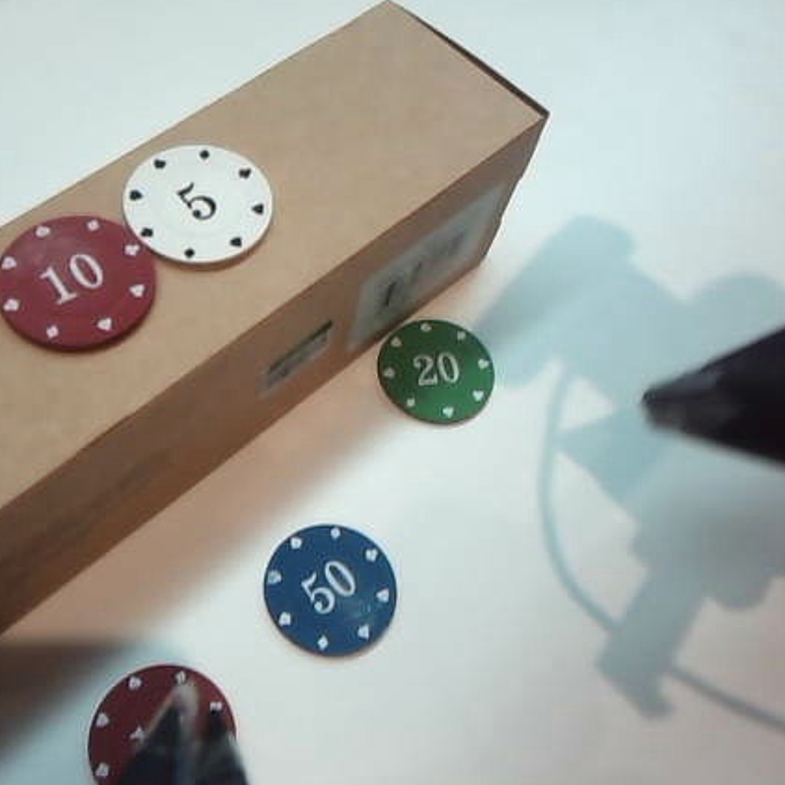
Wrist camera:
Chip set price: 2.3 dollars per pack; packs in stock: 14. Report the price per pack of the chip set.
The chip set costs 2.3 dollars per pack.
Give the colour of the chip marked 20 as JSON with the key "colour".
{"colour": "green"}
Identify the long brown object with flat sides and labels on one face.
It is a cardboard box.
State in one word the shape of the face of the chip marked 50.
Round
Fingertip proximity: the red chip at (142, 704) or the rectangular box at (348, 162)?
The red chip.
